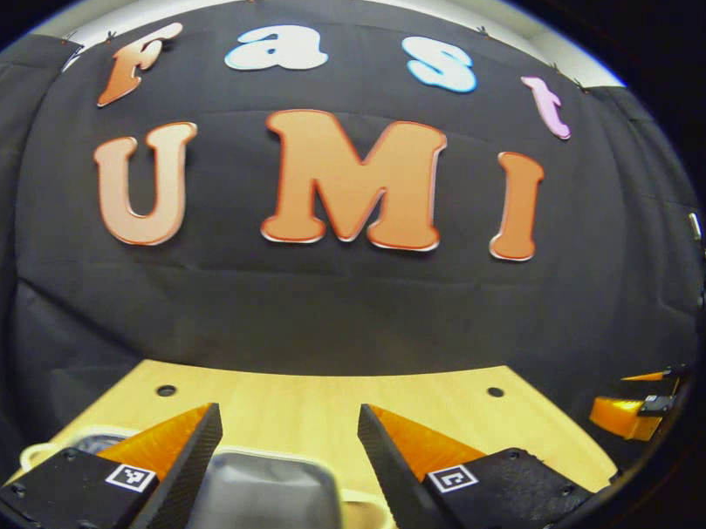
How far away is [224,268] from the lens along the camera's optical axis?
1.879 feet

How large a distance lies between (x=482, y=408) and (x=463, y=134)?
738mm

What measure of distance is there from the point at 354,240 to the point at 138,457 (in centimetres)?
56.0

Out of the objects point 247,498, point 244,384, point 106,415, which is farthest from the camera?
point 244,384

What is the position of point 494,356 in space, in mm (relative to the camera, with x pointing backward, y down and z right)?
(-708, 283, 431)

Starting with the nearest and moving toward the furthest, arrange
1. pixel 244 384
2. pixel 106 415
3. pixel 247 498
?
pixel 247 498
pixel 106 415
pixel 244 384

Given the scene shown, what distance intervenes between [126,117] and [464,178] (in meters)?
0.815

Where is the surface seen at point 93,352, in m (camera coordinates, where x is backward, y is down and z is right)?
(-0.536, 0.297, -0.780)

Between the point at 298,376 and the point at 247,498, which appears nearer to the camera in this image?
the point at 247,498

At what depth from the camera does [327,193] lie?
0.544 meters

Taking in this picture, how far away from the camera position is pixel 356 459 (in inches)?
15.51

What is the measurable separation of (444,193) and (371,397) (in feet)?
1.877

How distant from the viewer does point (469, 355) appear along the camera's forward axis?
0.704m

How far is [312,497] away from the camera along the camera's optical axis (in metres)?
0.283

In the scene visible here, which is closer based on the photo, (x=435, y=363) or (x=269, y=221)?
(x=269, y=221)

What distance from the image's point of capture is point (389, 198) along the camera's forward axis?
0.564 metres

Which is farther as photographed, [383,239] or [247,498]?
[383,239]

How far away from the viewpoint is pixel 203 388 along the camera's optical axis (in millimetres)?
556

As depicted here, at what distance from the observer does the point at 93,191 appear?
17.73 inches

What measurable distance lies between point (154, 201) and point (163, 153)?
0.417 ft

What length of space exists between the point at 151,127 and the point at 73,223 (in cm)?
36.7

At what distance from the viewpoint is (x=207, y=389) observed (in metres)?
0.552

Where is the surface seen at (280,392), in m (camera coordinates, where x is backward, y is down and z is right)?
(-0.600, 0.358, -0.166)
